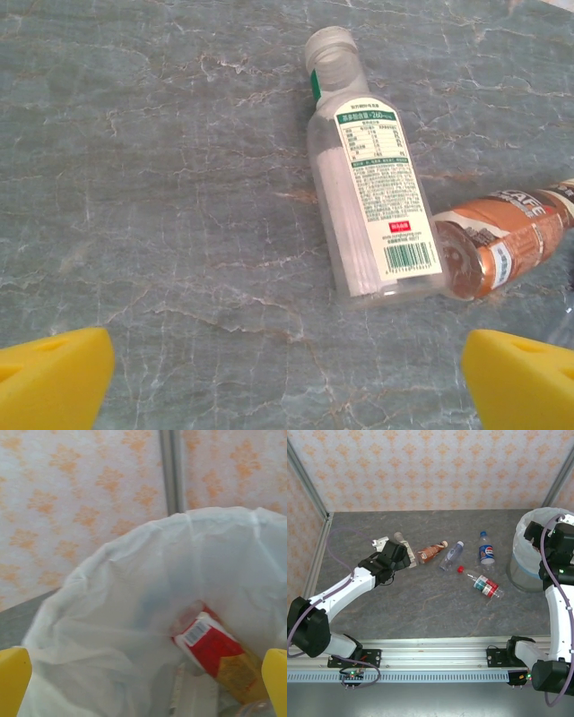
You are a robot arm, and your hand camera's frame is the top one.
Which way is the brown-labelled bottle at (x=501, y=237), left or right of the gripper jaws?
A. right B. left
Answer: A. right
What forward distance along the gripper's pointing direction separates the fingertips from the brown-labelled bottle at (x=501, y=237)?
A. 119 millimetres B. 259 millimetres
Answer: A. 119 millimetres
